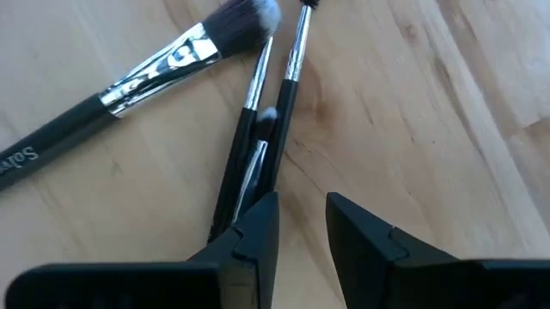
In the tool frame, the up-or-down offset from the tool line to the silver ferrule near column 129, row 86 is 1.7 in up.
Looking down the gripper's axis, the fingertips are behind the silver ferrule near column 129, row 86 by 0.4 in.
I need to move sideways to line up with the silver ferrule near column 129, row 86, and the move is 2.6 in left.
